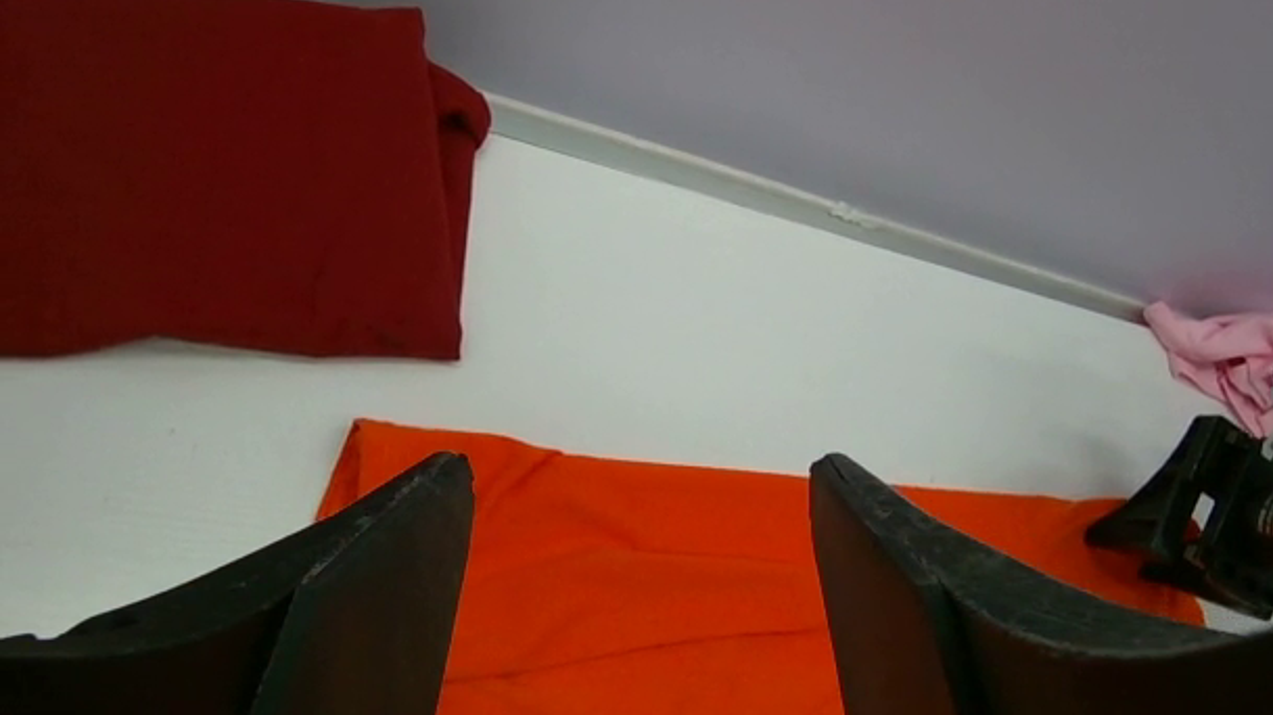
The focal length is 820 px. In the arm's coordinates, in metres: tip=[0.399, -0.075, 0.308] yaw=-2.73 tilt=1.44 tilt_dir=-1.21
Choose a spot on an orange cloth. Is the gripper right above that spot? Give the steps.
Orange cloth: pixel (638, 711)
Spot straight below the gripper: (422, 708)
Offset right in the image ~ 0.107 m
Offset up in the image ~ 0.005 m
Image right, in the arm's axes = (cos(yaw), sin(yaw)) = (cos(-2.73), sin(-2.73)) = (-0.916, -0.400)
Image up, in the arm's axes = (-sin(yaw), cos(yaw)) = (0.400, -0.916)
Move = offset right * image right + offset up * image up = 0.107 * (-0.916, -0.400) + 0.005 * (0.400, -0.916) = (-0.096, -0.047) m
Target = tip + move = (0.399, -0.075) + (-0.096, -0.047) = (0.303, -0.122) m
Length of the move = sqrt((-0.096)**2 + (-0.047)**2) = 0.107 m
Lined up (within 0.02 m)? 0.107 >= 0.02, so no
